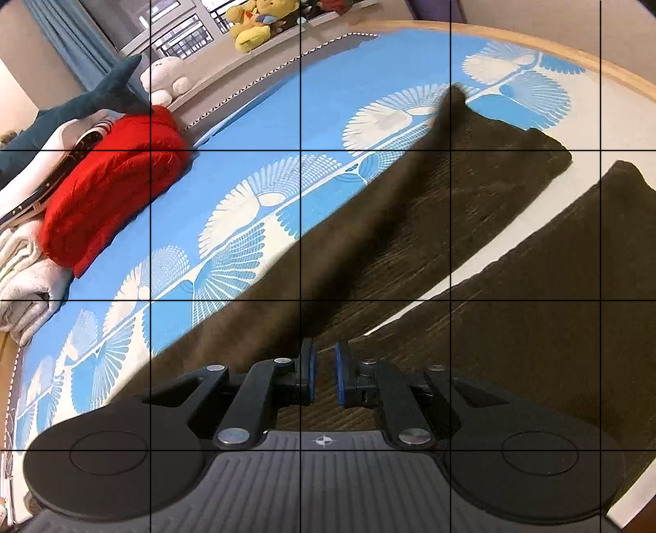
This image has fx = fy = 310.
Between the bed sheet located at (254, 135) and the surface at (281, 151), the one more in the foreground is the surface at (281, 151).
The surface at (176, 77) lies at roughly 101.6 centimeters from the camera.
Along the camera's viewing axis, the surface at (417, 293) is 28.1 centimeters out.
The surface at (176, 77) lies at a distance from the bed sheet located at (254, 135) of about 74.4 centimeters.
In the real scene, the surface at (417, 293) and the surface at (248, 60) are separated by 124.4 centimeters, point to point.
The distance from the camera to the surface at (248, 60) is 102.1 centimeters.
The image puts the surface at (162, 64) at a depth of 94.9 centimeters.
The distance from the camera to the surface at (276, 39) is 99.6 centimeters.
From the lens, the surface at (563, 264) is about 21.0 centimeters away.
